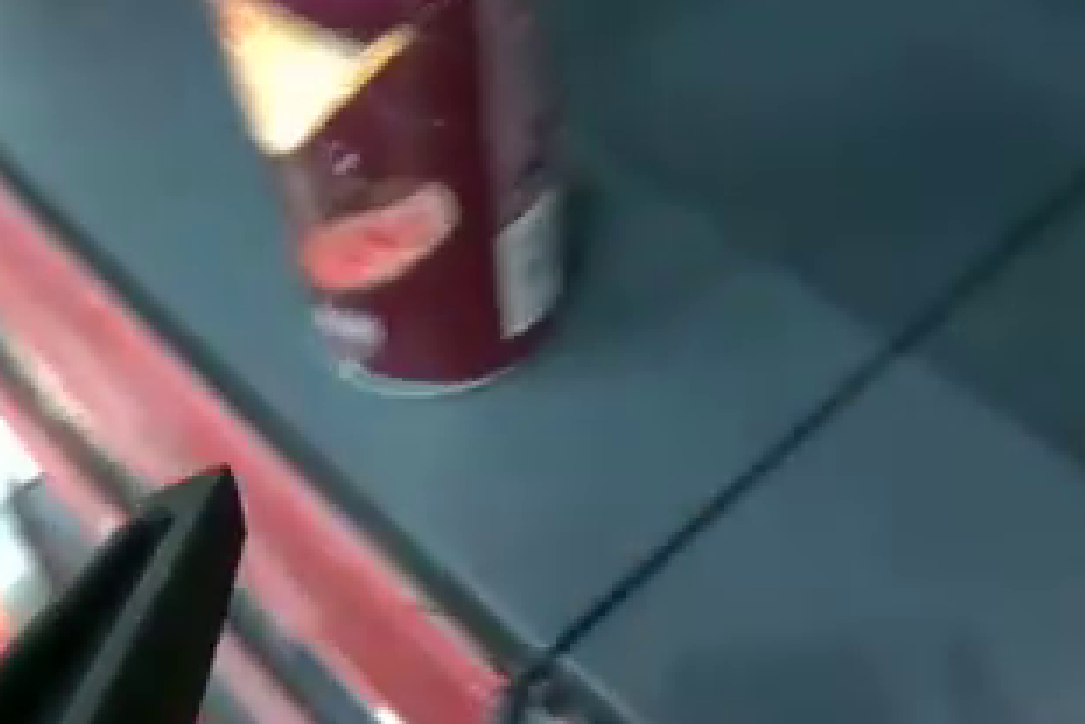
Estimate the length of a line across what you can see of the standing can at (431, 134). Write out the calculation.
Physical size ~ 5.8 cm
Edges: (274, 160), (551, 116)
Size in pixels = sqrt((551 - 274)**2 + (160 - 116)**2) = 280 px
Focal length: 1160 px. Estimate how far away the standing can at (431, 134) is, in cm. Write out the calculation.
Depth = focal length * physical size / size in pixels = 1160 * 5.8 / 280 = 24.0 cm
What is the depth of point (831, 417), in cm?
28.6
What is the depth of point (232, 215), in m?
0.324
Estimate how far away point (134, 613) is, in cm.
9.6
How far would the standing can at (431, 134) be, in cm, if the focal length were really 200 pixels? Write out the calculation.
Depth = focal length * physical size / size in pixels = 200 * 5.8 / 280 = 4.1 cm
